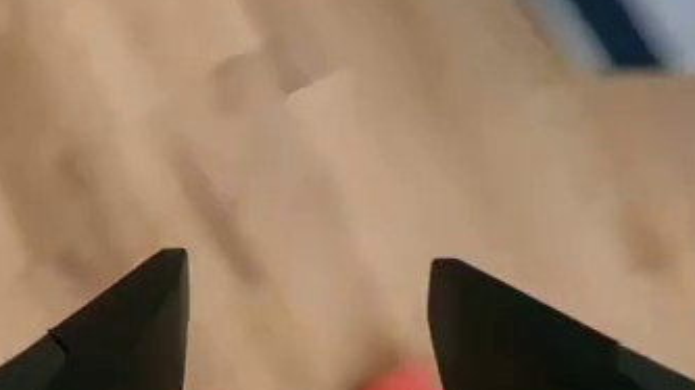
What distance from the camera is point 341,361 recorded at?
0.374 m

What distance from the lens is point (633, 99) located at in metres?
0.396

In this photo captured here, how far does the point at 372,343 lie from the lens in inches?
14.82

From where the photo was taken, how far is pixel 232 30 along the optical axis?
0.359 meters

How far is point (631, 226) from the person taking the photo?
398 mm

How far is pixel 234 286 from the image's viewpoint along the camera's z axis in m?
0.363

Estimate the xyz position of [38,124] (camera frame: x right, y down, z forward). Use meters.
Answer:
(-0.166, -0.038, 0.342)

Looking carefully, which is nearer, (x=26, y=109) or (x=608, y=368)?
(x=608, y=368)

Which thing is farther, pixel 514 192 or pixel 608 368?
pixel 514 192

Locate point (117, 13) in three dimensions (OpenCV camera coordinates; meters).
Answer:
(-0.124, -0.098, 0.348)

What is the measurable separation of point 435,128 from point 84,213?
196mm

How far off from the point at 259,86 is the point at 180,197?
7.4cm

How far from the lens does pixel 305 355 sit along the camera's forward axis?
371 mm

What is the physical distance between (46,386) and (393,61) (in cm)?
33.1

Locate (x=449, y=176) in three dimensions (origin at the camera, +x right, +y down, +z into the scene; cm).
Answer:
(5.4, -1.1, 38.1)

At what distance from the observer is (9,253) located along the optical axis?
0.341 m

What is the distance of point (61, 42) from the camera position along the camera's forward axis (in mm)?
343

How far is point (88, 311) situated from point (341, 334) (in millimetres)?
303

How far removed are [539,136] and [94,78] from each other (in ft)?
0.803

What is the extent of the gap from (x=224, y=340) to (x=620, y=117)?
25.0 centimetres
